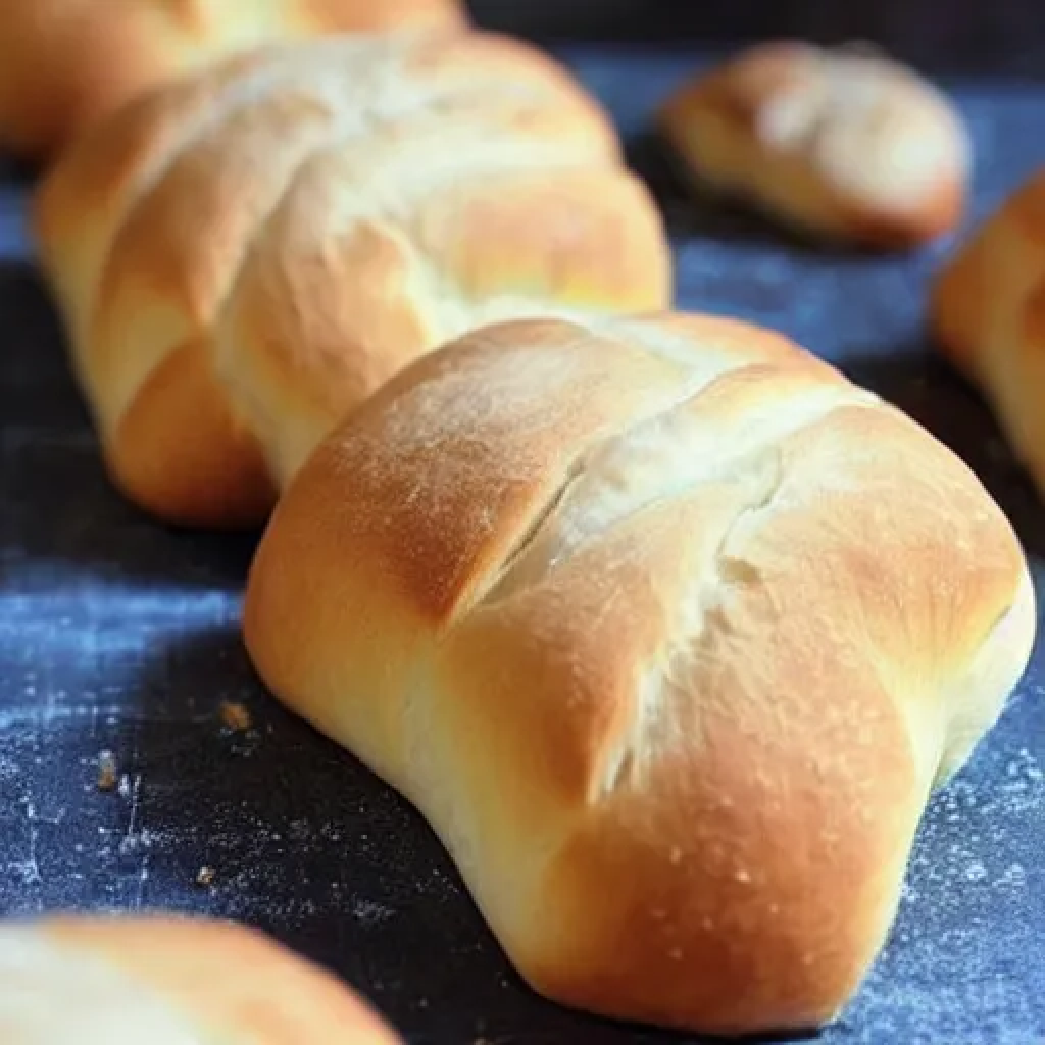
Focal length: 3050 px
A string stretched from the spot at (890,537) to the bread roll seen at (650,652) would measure 0.04m.
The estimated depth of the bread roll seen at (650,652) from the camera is 0.40m.
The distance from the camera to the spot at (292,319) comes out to 0.49m.
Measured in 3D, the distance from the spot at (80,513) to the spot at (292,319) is 0.05m.
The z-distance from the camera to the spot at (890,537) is 0.42m.
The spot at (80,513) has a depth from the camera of 0.51m.
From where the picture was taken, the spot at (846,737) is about 0.40m away.
